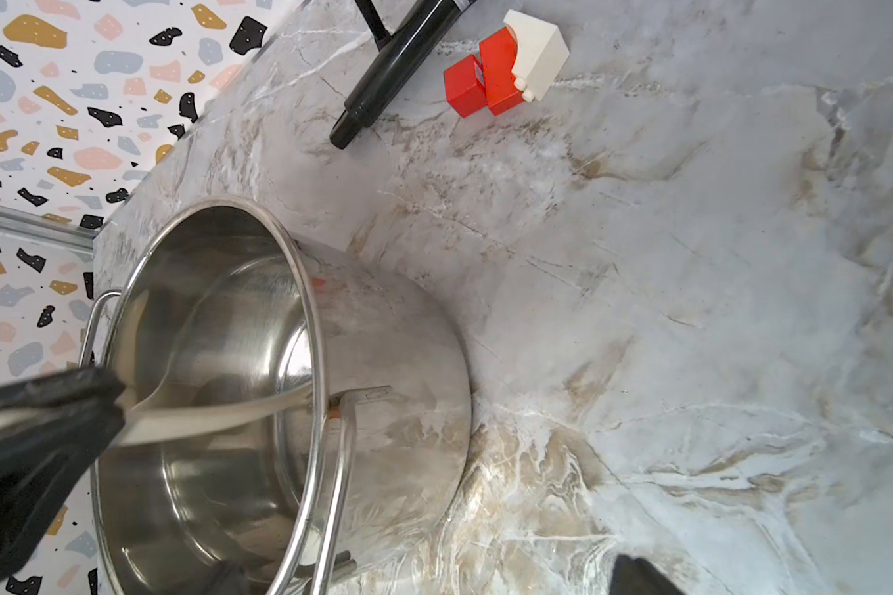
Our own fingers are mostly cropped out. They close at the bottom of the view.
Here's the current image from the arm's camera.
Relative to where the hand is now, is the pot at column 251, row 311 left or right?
left

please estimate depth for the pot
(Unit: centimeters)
41

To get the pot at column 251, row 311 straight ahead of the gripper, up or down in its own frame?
down

